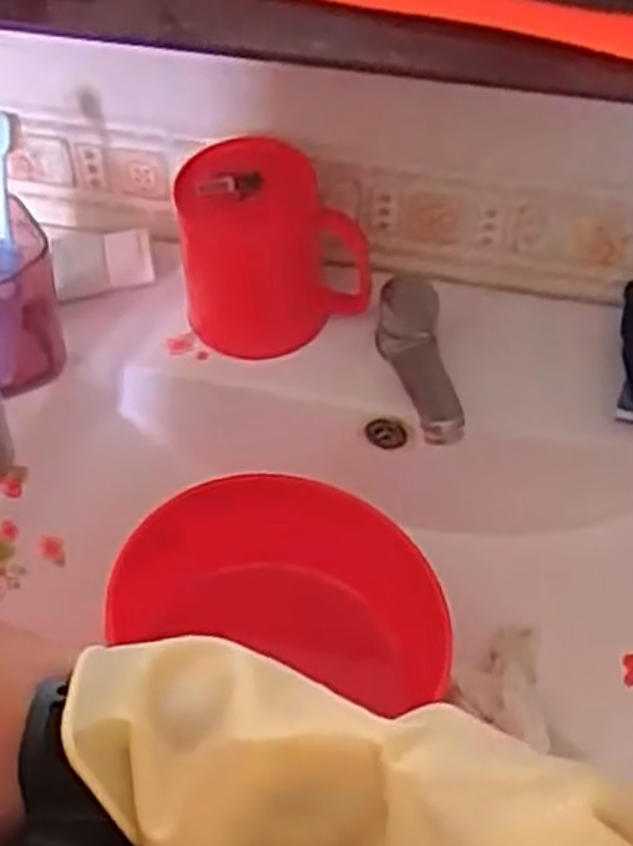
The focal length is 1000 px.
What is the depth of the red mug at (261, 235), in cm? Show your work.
Endpoints: (272, 137), (272, 360)
Real size: about 14.1 cm
Size in the image = 360 - 137 = 223 px
Distance from the camera = focal length * real size / size in the image = 1000 * 14.1 / 223 = 63.2 cm
